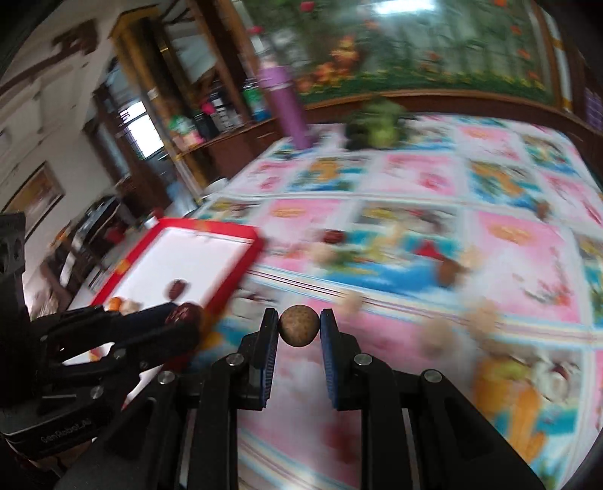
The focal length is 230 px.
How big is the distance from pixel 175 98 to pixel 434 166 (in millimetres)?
2227

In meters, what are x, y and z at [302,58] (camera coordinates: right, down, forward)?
(0.019, -1.159, 1.010)

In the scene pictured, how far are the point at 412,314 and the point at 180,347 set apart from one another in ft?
0.527

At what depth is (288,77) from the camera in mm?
402

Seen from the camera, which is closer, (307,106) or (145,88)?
(307,106)

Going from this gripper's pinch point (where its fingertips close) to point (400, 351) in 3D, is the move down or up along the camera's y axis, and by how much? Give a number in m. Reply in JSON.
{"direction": "down", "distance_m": 0.032}

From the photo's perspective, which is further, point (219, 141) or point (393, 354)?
point (219, 141)

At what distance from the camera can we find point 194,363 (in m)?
0.192

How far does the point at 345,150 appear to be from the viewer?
1.402 ft

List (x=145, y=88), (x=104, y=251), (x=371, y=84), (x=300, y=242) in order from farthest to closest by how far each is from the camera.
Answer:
1. (x=104, y=251)
2. (x=145, y=88)
3. (x=371, y=84)
4. (x=300, y=242)

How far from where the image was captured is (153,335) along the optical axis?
0.320ft

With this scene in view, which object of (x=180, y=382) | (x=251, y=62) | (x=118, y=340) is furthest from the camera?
(x=251, y=62)

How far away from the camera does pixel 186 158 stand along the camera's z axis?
1831 millimetres

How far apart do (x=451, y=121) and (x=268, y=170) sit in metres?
0.433

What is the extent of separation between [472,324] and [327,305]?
0.396 feet

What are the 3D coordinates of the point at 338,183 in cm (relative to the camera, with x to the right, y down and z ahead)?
(6.0, -10.9, 33.8)

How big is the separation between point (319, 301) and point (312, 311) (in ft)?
0.276

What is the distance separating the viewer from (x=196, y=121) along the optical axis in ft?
4.556

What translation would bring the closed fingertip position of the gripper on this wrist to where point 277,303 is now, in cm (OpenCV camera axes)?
(-2.1, 0.9, 8.6)

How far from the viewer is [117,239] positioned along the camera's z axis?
315.5cm

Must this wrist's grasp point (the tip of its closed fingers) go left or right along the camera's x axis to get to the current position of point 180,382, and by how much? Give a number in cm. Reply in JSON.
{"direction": "left", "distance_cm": 4.3}

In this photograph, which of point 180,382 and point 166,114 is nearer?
point 180,382

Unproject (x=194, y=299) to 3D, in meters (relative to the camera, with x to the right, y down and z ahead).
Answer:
(-0.123, 0.052, 0.251)

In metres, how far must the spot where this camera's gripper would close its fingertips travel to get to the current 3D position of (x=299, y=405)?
0.070

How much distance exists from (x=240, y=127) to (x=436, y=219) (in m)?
1.551

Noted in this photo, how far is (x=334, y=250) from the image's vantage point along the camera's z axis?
237 mm

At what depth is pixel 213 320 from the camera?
8.60 inches
